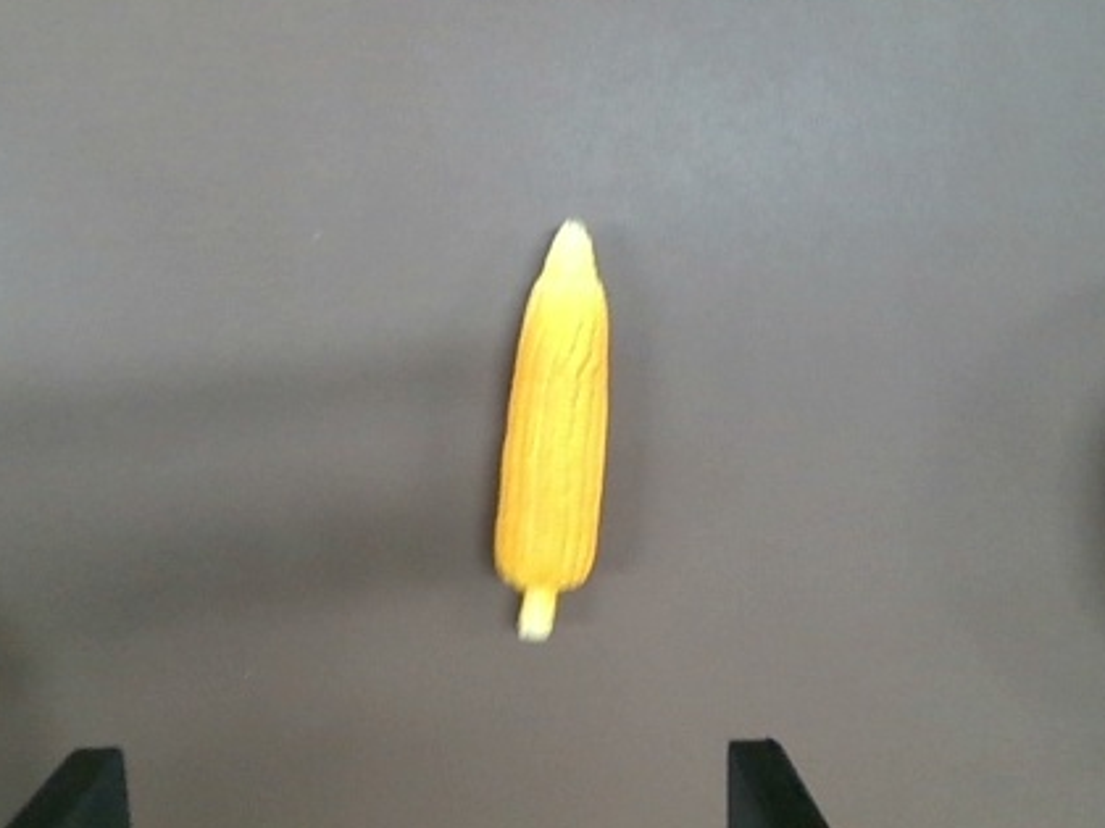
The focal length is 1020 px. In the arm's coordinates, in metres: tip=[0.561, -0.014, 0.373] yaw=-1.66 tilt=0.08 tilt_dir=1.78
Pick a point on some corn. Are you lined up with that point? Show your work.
Corn: pixel (559, 392)
Where the gripper would land: (520, 412)
Error right in the picture ~ 0.019 m
Error up in the picture ~ 0.010 m
Picture right, in the arm's axes = (cos(yaw), sin(yaw)) = (cos(-1.66), sin(-1.66)) = (-0.089, -0.996)
Picture up, in the arm's axes = (-sin(yaw), cos(yaw)) = (0.996, -0.089)
Move = error right * picture right + error up * picture up = 0.019 * (-0.089, -0.996) + 0.010 * (0.996, -0.089) = (0.008, -0.020) m
Goal = tip + move = (0.561, -0.014) + (0.008, -0.020) = (0.569, -0.034) m
Distance to move = sqrt(0.008**2 + (-0.020)**2) = 0.022 m
Lined up (within 0.02 m)? 0.022 >= 0.02, so no
